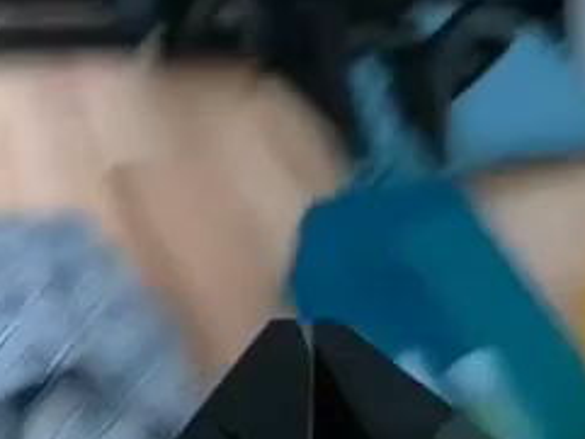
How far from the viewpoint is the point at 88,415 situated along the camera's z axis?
29.3 cm

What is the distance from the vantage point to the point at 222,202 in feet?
1.75

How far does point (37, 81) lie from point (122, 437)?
32.6 centimetres

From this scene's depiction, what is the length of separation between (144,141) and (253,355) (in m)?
0.47

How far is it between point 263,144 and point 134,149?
100 mm

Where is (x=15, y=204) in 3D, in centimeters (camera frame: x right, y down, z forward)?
(-17.2, -0.9, 47.5)

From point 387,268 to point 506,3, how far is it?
0.39 meters

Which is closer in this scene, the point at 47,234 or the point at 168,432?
the point at 168,432

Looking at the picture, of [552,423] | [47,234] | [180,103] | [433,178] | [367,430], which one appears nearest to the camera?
[367,430]

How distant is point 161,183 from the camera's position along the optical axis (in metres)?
0.53

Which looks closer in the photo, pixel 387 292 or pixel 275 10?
pixel 275 10

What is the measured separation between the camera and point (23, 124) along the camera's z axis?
518 mm

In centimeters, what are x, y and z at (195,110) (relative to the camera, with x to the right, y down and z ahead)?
(-7.4, -8.1, 58.5)

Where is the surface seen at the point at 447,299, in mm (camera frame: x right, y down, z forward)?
(102, 54, 536)

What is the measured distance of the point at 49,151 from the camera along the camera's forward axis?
51.1cm

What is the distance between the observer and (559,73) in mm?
708

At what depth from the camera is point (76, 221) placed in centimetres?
41.7

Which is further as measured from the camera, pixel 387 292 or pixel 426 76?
pixel 387 292

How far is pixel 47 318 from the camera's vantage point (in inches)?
11.96

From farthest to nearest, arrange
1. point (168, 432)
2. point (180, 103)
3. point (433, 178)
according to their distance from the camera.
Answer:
1. point (180, 103)
2. point (433, 178)
3. point (168, 432)

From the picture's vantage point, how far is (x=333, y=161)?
1.966 ft

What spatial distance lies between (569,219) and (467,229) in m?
0.16
